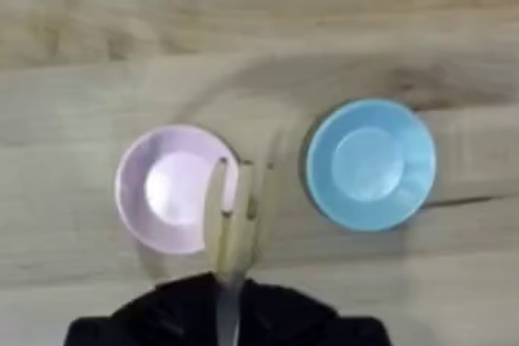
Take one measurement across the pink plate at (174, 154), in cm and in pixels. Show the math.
Actual size ≈ 7.9 cm
Opposite edges: (139, 239), (209, 132)
Apparent size = √((209 - 139)² + (239 - 132)²) = 128 px
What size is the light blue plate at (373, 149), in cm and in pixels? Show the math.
Actual size ≈ 7.8 cm
Opposite edges: (305, 166), (435, 166)
Apparent size = 435 - 305 = 130 px
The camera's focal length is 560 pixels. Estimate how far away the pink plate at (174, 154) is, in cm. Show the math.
Distance from the camera = focal length · actual size / apparent size = 560 · 7.9 / 128 = 34.6 cm
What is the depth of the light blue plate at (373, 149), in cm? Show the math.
Distance from the camera = focal length · actual size / apparent size = 560 · 7.8 / 130 = 33.6 cm
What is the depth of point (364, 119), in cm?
34.1
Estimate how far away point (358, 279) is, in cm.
36.6
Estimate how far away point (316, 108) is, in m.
0.349
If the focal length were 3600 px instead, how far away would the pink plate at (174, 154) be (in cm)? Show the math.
Distance from the camera = focal length · actual size / apparent size = 3600 · 7.9 / 128 = 222.2 cm
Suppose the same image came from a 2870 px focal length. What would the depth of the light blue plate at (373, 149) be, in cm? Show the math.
Distance from the camera = focal length · actual size / apparent size = 2870 · 7.8 / 130 = 172.2 cm
